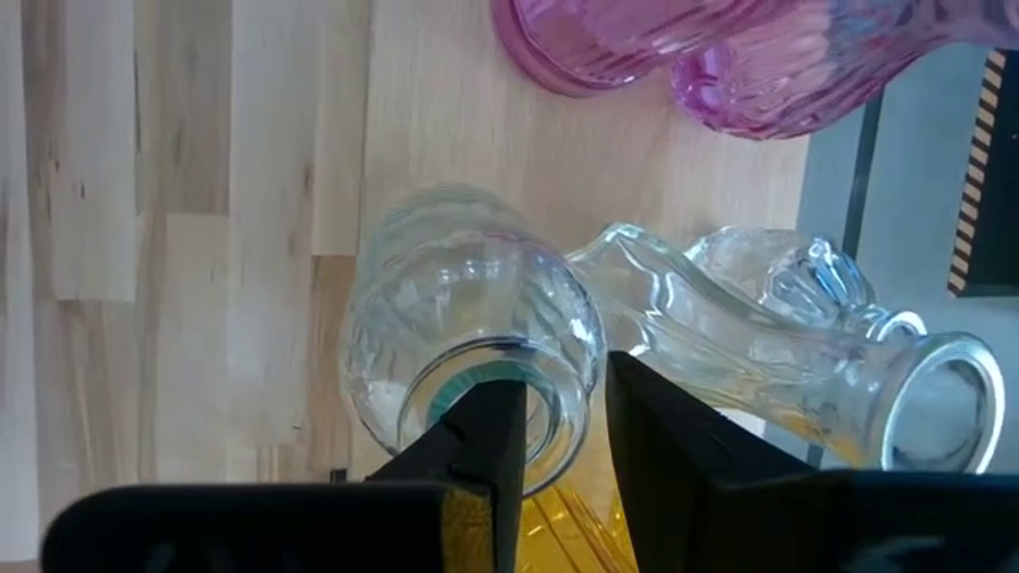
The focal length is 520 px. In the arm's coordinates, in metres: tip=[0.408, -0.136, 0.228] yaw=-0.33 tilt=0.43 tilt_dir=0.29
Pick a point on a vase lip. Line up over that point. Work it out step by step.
Vase lip: at (946, 349)
Where the gripper would land: (407, 275)
Error right in the picture ≈ 0.058 m
Error up in the picture ≈ 0.009 m (measured parallel to the ground, though from here the point appears below the landing spot)
Picture right, in the arm's axes = (cos(yaw), sin(yaw)) = (cos(-0.33), sin(-0.33)) = (0.946, -0.324)
Picture up, in the arm's axes = (-sin(yaw), cos(yaw)) = (0.324, 0.946)
Move = error right × picture right + error up × picture up = 0.058 × (0.946, -0.324) + 0.009 × (0.324, 0.946) = (0.058, -0.010) m
New position = tip + move = (0.408, -0.136) + (0.058, -0.010) = (0.466, -0.146) m
Length of the move = √(0.058² + (-0.010)²) = 0.059 m
Already lined up (within 0.02 m)? 0.059 ≥ 0.02, so no
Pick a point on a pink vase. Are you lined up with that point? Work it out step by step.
Pink vase: at (780, 78)
Where the gripper would land: (407, 275)
Error right in the picture ≈ 0.087 m
Error up in the picture ≈ 0.079 m
Picture right, in the arm's axes = (cos(yaw), sin(yaw)) = (cos(-0.33), sin(-0.33)) = (0.946, -0.324)
Picture up, in the arm's axes = (-sin(yaw), cos(yaw)) = (0.324, 0.946)
Move = error right × picture right + error up × picture up = 0.087 × (0.946, -0.324) + 0.079 × (0.324, 0.946) = (0.108, 0.047) m
New position = tip + move = (0.408, -0.136) + (0.108, 0.047) = (0.516, -0.089) m
Length of the move = √(0.108² + 0.047²) = 0.118 m
Lined up (within 0.02 m)? 0.118 ≥ 0.02, so no
